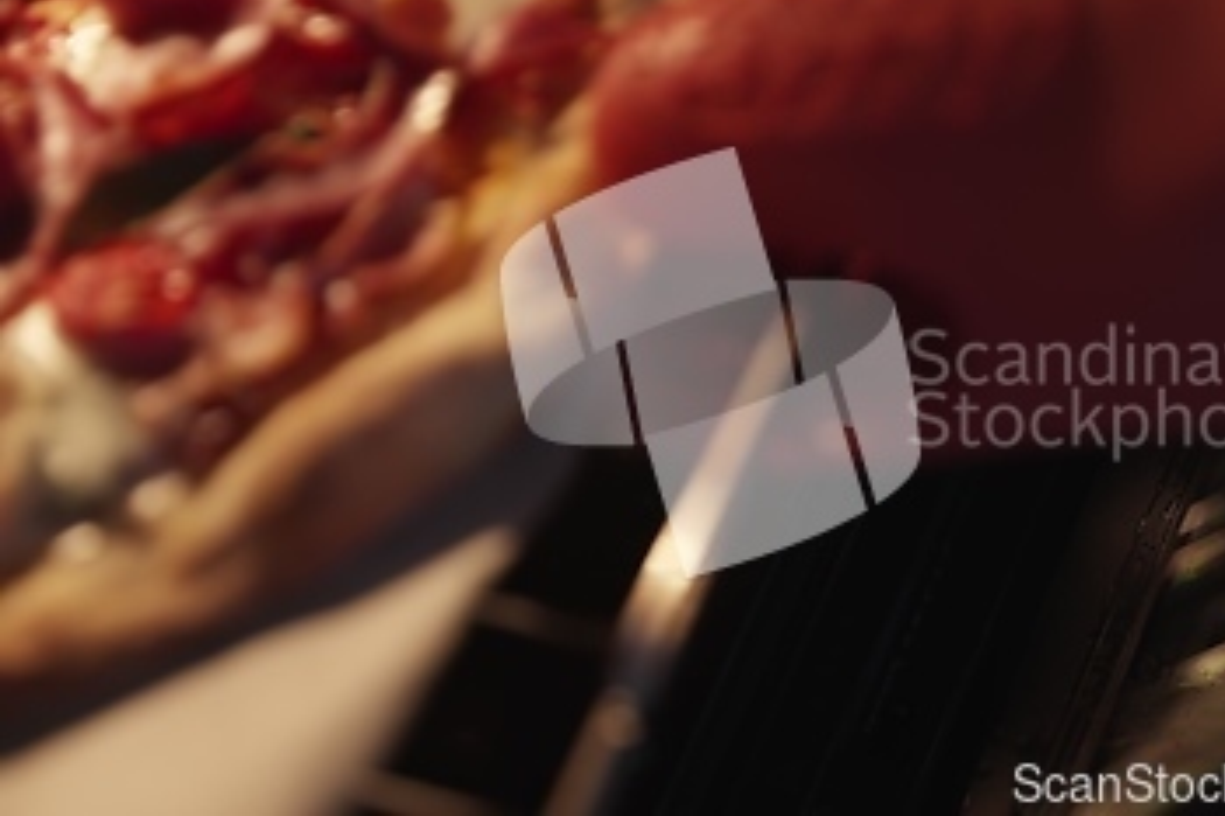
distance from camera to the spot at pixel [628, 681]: 562 millimeters.
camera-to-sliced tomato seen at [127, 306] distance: 610 millimeters.
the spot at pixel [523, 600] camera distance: 571 millimeters.
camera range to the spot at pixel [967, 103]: 578 millimeters.
